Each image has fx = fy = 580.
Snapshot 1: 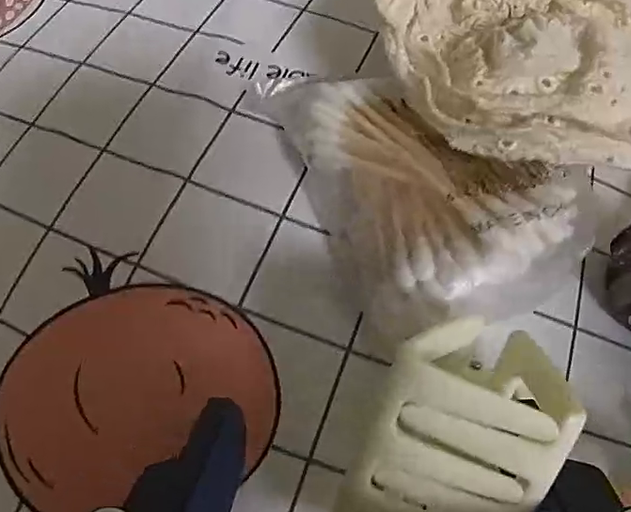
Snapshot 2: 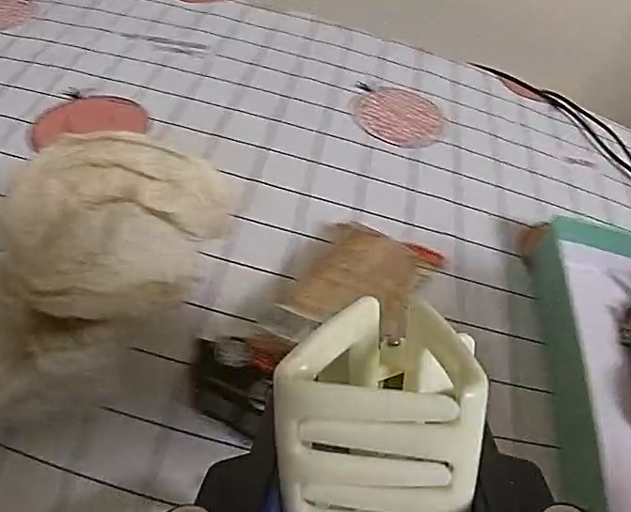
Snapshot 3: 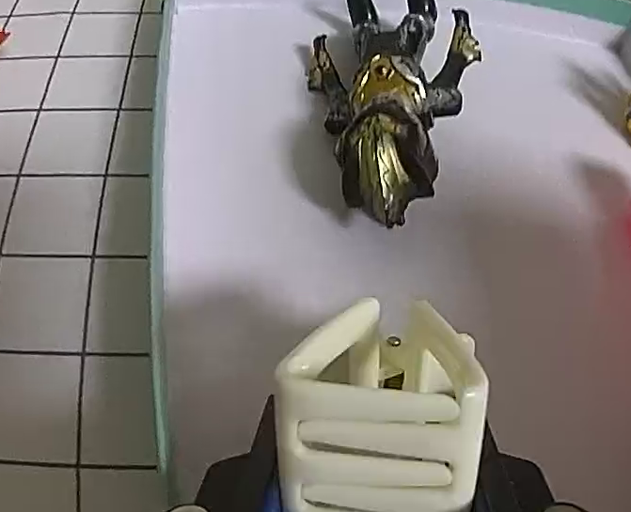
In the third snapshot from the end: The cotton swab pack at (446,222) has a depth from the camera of 12.6 centimetres.
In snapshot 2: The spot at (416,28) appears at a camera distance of 51.0 centimetres.
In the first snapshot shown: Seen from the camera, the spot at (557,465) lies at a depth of 7.9 centimetres.
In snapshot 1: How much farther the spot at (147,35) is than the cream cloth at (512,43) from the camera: 6.6 centimetres.
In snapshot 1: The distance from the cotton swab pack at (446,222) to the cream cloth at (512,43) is 4.4 centimetres.
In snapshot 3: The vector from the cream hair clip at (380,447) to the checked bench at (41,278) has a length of 10.8 centimetres.
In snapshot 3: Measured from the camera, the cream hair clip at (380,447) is 8.4 centimetres away.
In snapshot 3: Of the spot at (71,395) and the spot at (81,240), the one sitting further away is the spot at (81,240).
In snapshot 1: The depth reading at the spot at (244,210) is 15.5 centimetres.
